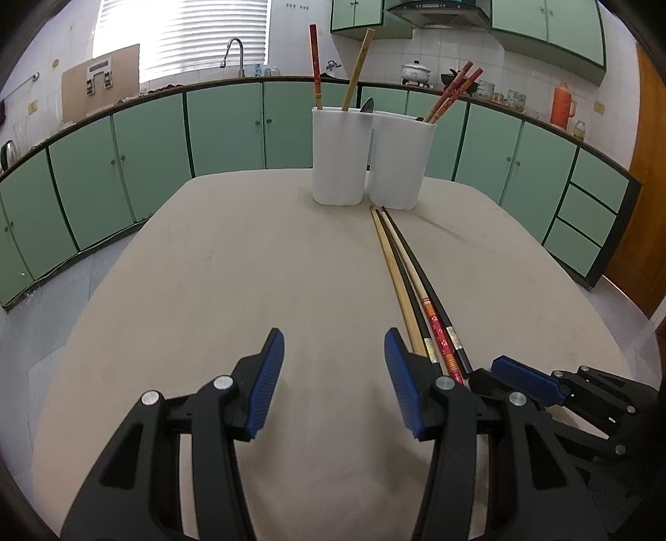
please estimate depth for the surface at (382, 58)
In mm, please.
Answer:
Approximately 1879mm.
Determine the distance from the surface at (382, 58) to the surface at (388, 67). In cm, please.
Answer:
Approximately 13.4cm.
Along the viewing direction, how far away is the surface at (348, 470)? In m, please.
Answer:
Approximately 0.099m.
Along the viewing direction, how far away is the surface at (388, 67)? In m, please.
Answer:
Approximately 1.904m.
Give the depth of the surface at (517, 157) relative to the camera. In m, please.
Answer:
Approximately 1.107m.
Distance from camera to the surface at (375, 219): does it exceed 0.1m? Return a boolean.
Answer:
True
